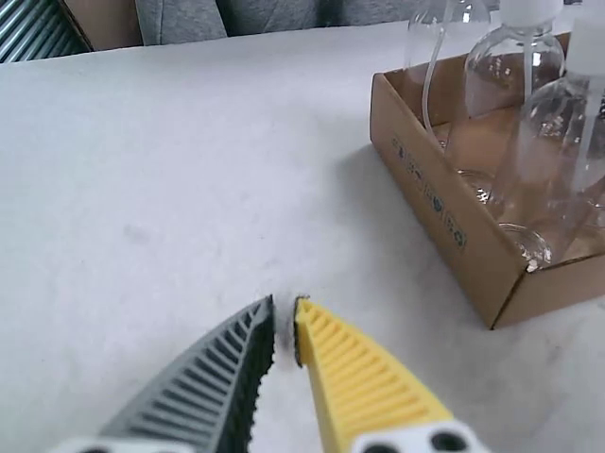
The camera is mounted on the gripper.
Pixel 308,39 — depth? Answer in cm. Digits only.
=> 45.7
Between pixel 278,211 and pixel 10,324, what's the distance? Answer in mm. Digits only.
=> 172
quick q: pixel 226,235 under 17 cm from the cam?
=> No.
